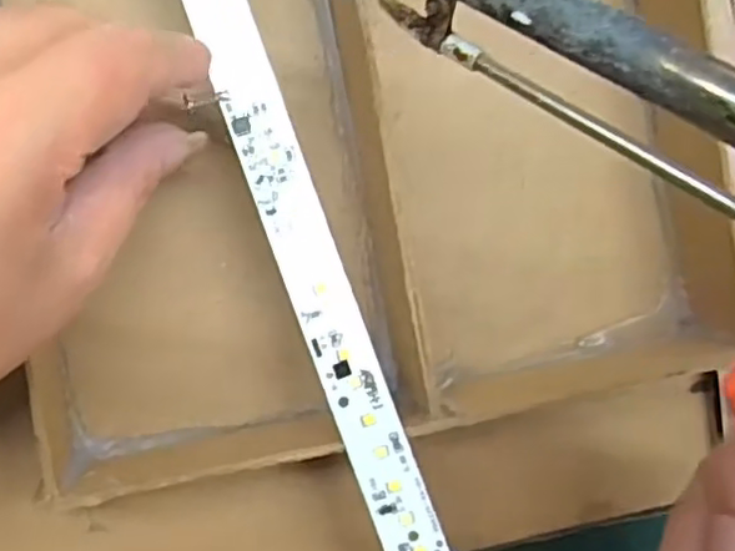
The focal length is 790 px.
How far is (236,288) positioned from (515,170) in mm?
103

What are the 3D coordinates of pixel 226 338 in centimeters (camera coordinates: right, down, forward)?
(-4.7, 2.0, 25.5)

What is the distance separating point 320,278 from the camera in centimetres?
22.8

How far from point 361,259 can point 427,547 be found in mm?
90

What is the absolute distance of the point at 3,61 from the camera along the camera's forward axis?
146 mm

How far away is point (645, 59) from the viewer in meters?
0.158

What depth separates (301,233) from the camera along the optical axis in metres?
0.226

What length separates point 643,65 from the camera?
0.521 feet

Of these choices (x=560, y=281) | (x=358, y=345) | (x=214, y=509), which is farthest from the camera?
(x=560, y=281)

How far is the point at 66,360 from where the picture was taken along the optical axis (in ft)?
0.794

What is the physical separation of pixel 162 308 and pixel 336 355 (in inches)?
2.42

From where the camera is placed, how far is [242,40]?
221mm

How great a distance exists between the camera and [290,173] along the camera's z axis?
0.225m

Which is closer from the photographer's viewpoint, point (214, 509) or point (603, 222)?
point (214, 509)

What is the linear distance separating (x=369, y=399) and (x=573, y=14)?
0.118 metres

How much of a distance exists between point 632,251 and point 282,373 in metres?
0.128

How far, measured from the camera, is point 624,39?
160 mm

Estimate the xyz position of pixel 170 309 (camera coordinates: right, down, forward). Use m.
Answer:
(-0.064, 0.011, 0.250)

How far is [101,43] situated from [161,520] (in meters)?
0.158

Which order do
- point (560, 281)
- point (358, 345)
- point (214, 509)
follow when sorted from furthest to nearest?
point (560, 281) > point (214, 509) > point (358, 345)

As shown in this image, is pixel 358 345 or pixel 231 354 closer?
pixel 358 345

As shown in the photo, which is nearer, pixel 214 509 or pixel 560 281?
pixel 214 509

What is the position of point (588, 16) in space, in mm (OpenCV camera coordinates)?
(43, -52, 163)
